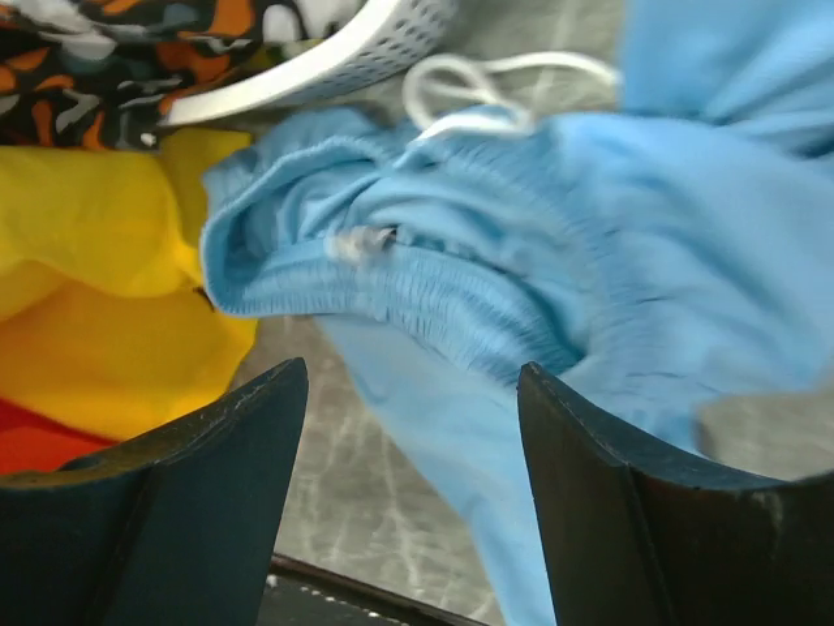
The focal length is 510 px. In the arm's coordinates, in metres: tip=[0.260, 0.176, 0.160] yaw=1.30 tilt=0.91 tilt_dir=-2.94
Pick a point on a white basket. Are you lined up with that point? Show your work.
White basket: at (310, 72)
Spot straight below the gripper: (525, 333)
Error right in the picture ≈ -0.085 m
Error up in the picture ≈ 0.116 m
Picture right, in the arm's axes = (cos(yaw), sin(yaw)) = (cos(1.30), sin(1.30)) = (0.267, 0.964)
Picture up, in the arm's axes = (-sin(yaw), cos(yaw)) = (-0.964, 0.267)
Move = error right * picture right + error up * picture up = -0.085 * (0.267, 0.964) + 0.116 * (-0.964, 0.267) = (-0.135, -0.051) m
Goal = tip + move = (0.260, 0.176) + (-0.135, -0.051) = (0.125, 0.125) m
Distance to move = sqrt((-0.135)^2 + (-0.051)^2) = 0.144 m
Lined up (within 0.02 m)? 0.144 >= 0.02, so no
